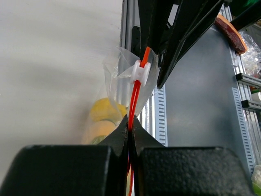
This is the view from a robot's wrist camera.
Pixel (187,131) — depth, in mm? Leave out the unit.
483

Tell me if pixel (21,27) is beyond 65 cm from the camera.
no

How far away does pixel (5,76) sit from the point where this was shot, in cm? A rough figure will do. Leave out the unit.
33

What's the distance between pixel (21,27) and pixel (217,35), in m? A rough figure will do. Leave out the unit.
0.76

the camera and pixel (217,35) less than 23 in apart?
no

